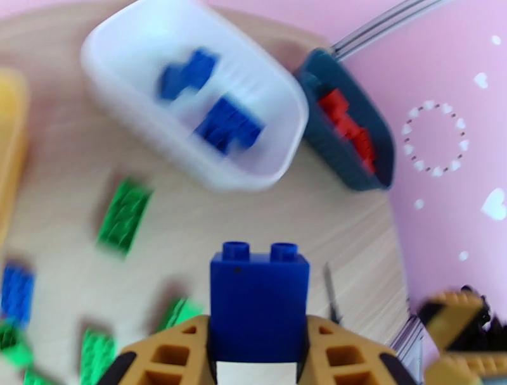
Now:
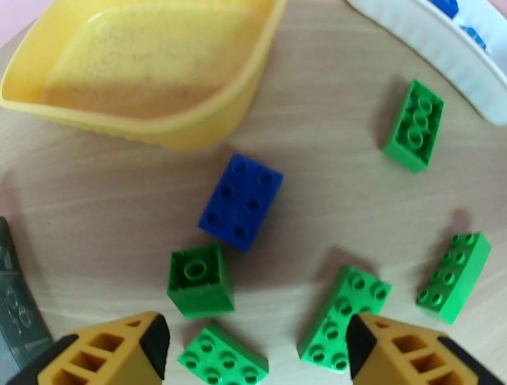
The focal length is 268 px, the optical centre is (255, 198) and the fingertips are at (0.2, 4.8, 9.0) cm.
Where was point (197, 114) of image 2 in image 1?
out of view
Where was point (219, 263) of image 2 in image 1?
[17, 333]
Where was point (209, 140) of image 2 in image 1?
out of view
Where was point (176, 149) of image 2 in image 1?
out of view
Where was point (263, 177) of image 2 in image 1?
[24, 276]
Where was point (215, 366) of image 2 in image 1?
out of view
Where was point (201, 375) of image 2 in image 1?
out of view
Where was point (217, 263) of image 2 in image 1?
[16, 333]
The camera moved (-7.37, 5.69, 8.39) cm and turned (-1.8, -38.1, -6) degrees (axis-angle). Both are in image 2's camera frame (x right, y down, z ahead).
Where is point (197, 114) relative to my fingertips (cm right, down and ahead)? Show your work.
In image 1: out of view, so can't triangulate
Estimated depth: about 10.5 cm
Right of the camera: about -2.4 cm
Down from the camera: about -3.4 cm
From the fingertips = (right, down, depth) - fingertips = (-2.4, -3.4, 10.5) - (0.2, 4.8, 9.0) = (-2.6, -8.2, 1.5) cm
Would closing now pinch that exact spot? no
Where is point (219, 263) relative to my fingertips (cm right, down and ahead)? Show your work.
In image 1: (17, 333)
Lens distortion: too large to triangulate
Estimated depth: about 13.9 cm
Right of the camera = (x - centre x) * depth / focal length = (219 - 255) * 13.9 / 268 = -1.9 cm
Down from the camera = (y - centre y) * depth / focal length = (263 - 198) * 13.9 / 268 = 3.4 cm
From the fingertips = (right, down, depth) - fingertips = (-1.9, 3.4, 13.9) - (0.2, 4.8, 9.0) = (-2.1, -1.4, 4.9) cm
Would closing now pinch that exact spot? no
